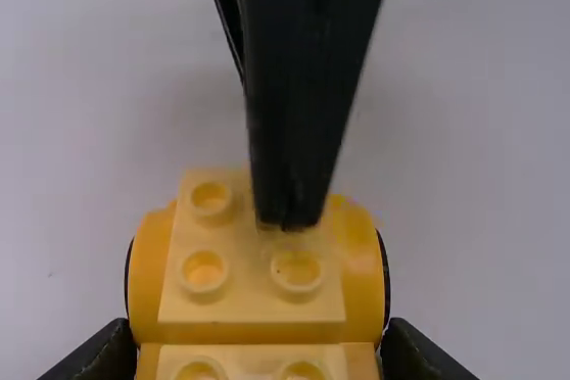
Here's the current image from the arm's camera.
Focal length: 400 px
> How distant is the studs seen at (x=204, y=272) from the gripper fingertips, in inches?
1.2 inches.
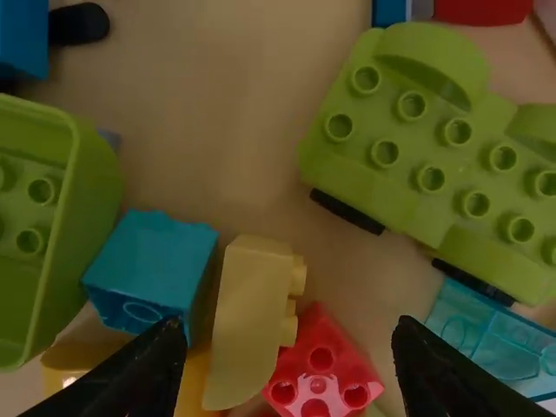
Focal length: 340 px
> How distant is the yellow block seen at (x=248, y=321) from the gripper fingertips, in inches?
0.5 inches.
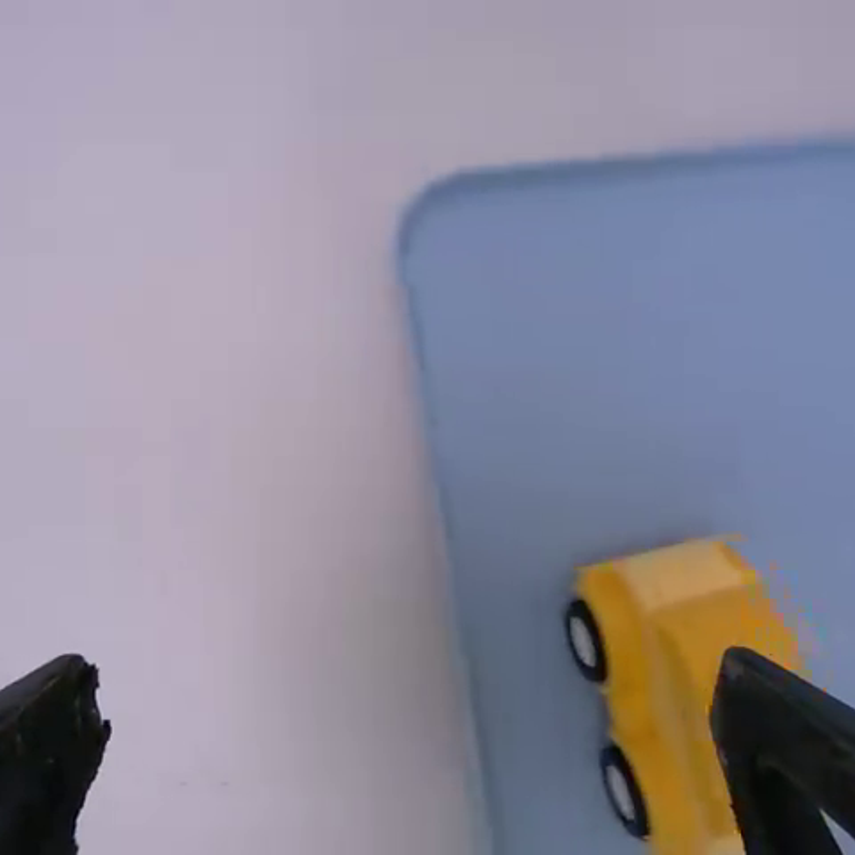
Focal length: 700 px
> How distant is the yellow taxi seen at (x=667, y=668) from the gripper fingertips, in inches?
5.6 inches.
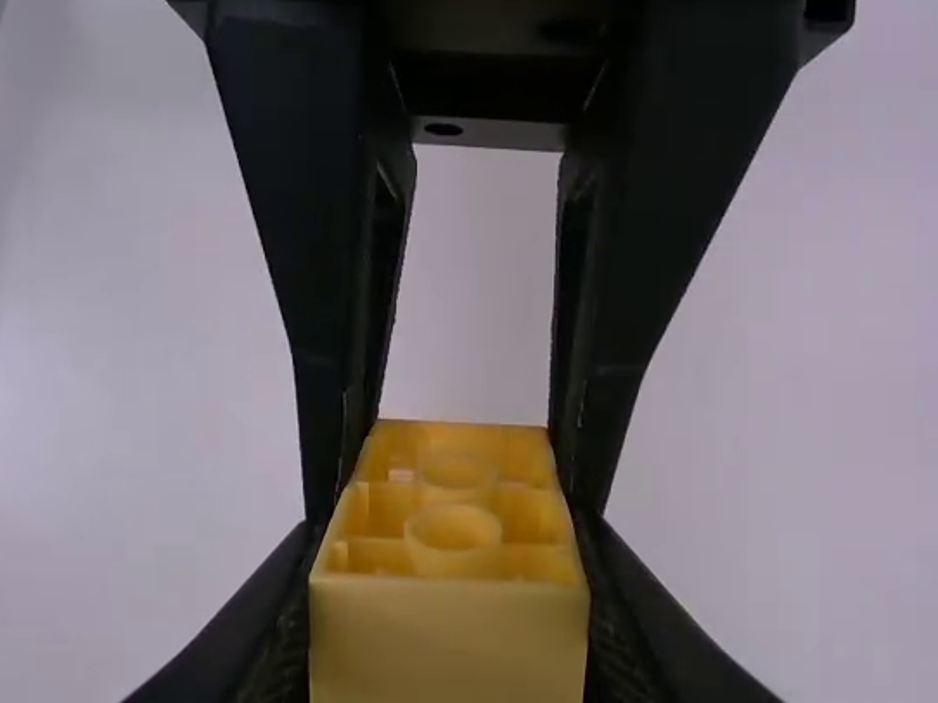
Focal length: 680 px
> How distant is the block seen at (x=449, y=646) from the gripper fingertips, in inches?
0.8 inches.
